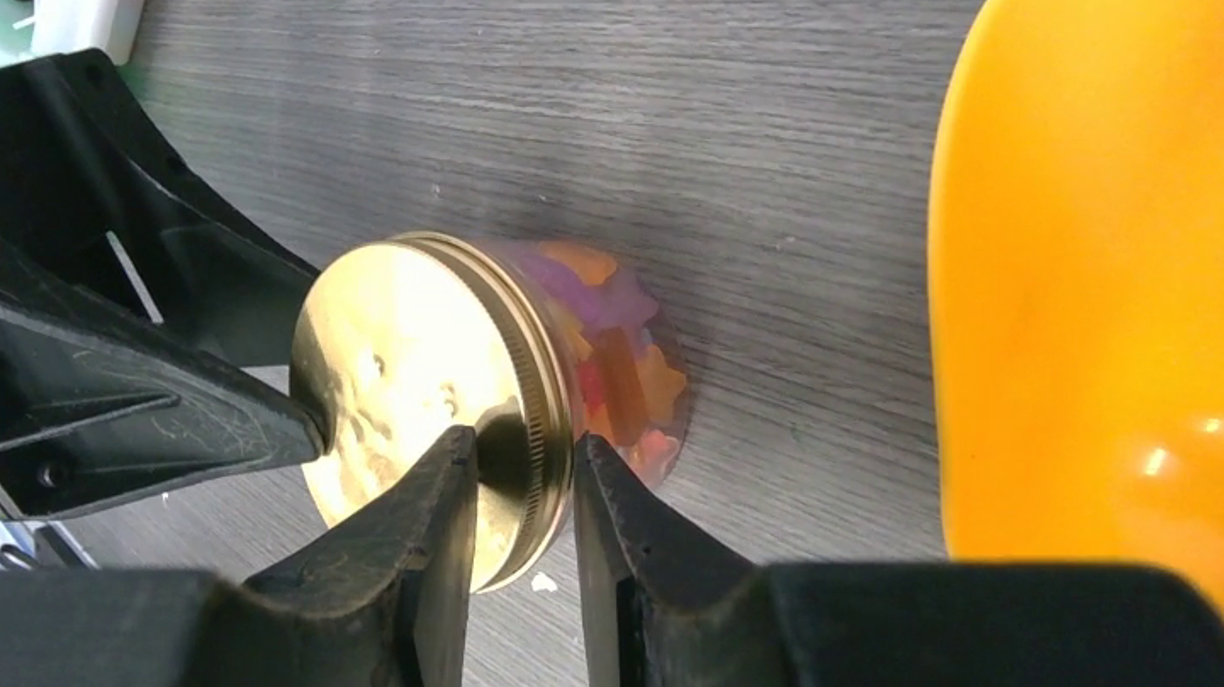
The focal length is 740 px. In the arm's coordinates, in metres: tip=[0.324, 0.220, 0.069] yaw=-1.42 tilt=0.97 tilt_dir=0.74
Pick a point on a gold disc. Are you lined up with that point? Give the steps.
Gold disc: at (425, 355)
Where the gripper would land, going straight down: (524, 449)
Error right in the picture ≈ -0.022 m
Error up in the picture ≈ 0.019 m
Picture right, in the arm's axes = (cos(yaw), sin(yaw)) = (cos(-1.42), sin(-1.42)) = (0.150, -0.989)
Picture up, in the arm's axes = (-sin(yaw), cos(yaw)) = (0.989, 0.150)
Move = error right * picture right + error up * picture up = -0.022 * (0.150, -0.989) + 0.019 * (0.989, 0.150) = (0.015, 0.025) m
New position = tip + move = (0.324, 0.220) + (0.015, 0.025) = (0.339, 0.245) m
Length of the move = sqrt(0.015^2 + 0.025^2) = 0.029 m
Lined up (within 0.02 m)? 0.029 >= 0.02, so no
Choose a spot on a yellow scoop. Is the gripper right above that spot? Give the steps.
Yellow scoop: at (1100, 163)
Where the gripper would land, going straight down: (524, 449)
Error right in the picture ≈ 0.090 m
Error up in the picture ≈ 0.050 m
Picture right, in the arm's axes = (cos(yaw), sin(yaw)) = (cos(-1.42), sin(-1.42)) = (0.150, -0.989)
Picture up, in the arm's axes = (-sin(yaw), cos(yaw)) = (0.989, 0.150)
Move = error right * picture right + error up * picture up = 0.090 * (0.150, -0.989) + 0.050 * (0.989, 0.150) = (0.063, -0.082) m
New position = tip + move = (0.324, 0.220) + (0.063, -0.082) = (0.387, 0.138) m
Length of the move = sqrt(0.063^2 + (-0.082)^2) = 0.103 m
Lined up (within 0.02 m)? 0.103 >= 0.02, so no
